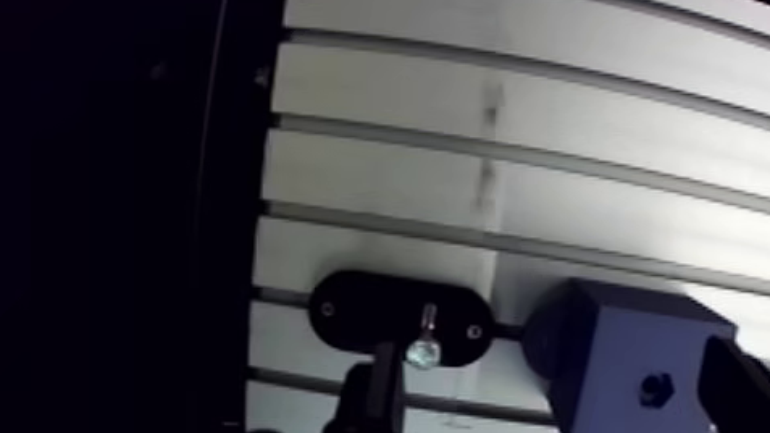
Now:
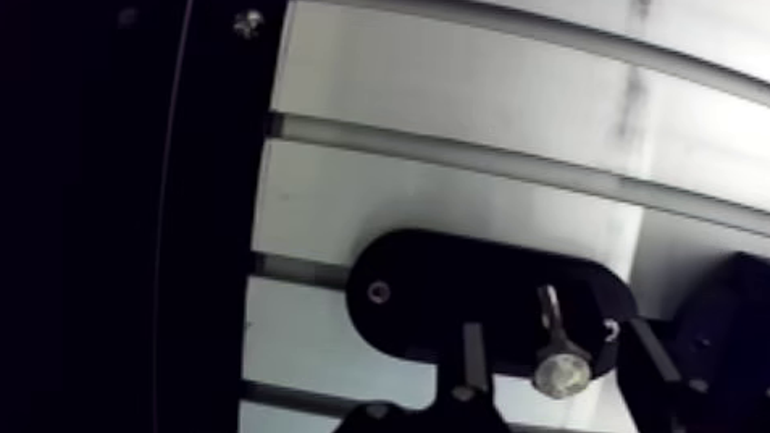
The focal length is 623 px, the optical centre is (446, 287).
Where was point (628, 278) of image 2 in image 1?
[489, 298]
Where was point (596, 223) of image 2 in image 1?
[466, 262]
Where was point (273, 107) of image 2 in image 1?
[262, 197]
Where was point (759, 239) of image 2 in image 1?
[589, 268]
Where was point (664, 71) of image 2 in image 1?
[510, 160]
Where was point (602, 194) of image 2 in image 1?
[472, 243]
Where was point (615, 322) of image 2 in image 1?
[478, 326]
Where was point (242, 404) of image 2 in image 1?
[249, 384]
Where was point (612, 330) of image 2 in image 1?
[477, 332]
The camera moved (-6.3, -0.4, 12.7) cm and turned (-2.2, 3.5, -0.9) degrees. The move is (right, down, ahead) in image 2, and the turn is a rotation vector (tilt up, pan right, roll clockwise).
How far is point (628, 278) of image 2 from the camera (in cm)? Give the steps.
In image 1: (489, 298)
Lens distortion: small
Corrected for the turn = (489, 298) rotated by (2.2, -3.5, 0.9) degrees = (451, 274)
Disparity in x = 451 − 628 = -177 px
Pixels from centre = 451 − 446 = 5 px
Depth = (focal length × move right − pixels from centre × move ahead) ÷ disparity = (623 × (-6.3) − 5 × 12.7) ÷ (-177) = (-3924.9 − 63.5) ÷ (-177) = -3988.4 ÷ (-177) = 22.5 cm
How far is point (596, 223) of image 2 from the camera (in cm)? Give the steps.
In image 1: (466, 262)
Lens distortion: small
Corrected for the turn = (466, 262) rotated by (2.2, -3.5, 0.9) degrees = (429, 238)
Disparity in x = 429 − 596 = -167 px
Pixels from centre = 429 − 446 = -17 px
Depth = (focal length × move right − pixels from centre × move ahead) ÷ disparity = (623 × (-6.3) − (-17) × 12.7) ÷ (-167) = (-3924.9 − (-215.9)) ÷ (-167) = -3709 ÷ (-167) = 22.2 cm
